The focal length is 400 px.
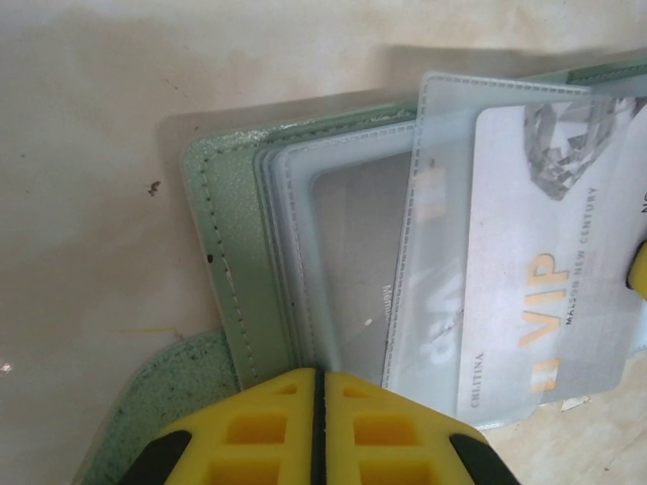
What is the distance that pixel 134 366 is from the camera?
83mm

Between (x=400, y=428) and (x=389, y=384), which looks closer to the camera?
(x=400, y=428)

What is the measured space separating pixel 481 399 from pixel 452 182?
6.5 cm

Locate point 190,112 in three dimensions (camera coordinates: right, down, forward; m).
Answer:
(-0.024, -0.025, 0.074)

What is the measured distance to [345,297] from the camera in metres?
0.088

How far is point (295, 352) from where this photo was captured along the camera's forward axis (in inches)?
3.55

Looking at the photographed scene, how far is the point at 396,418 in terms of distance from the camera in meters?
0.071

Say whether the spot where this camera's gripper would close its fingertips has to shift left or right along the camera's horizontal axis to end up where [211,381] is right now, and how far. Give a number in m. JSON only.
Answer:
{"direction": "left", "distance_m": 0.024}

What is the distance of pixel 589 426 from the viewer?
16.4 cm

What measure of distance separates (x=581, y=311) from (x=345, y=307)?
0.070 meters

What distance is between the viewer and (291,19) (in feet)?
0.252

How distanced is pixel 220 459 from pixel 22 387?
0.046 metres

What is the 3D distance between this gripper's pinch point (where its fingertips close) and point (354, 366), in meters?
0.010

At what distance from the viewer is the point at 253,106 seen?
0.078 meters

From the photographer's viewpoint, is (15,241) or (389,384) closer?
(15,241)

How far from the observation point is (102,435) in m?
0.084

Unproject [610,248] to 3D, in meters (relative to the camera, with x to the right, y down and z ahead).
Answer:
(0.077, 0.001, 0.103)

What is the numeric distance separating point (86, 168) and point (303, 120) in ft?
0.138

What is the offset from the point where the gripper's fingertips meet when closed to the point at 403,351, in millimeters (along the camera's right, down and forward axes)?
(20, -9, 3)

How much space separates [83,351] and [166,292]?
0.77 inches

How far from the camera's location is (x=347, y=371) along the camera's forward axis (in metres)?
0.094

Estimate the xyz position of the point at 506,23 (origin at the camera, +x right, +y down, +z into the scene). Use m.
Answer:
(0.046, -0.054, 0.096)

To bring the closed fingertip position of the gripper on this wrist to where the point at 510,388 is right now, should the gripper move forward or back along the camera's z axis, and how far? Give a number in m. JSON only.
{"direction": "forward", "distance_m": 0.019}

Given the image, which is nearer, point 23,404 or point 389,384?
point 23,404

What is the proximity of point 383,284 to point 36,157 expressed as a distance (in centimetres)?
7.1
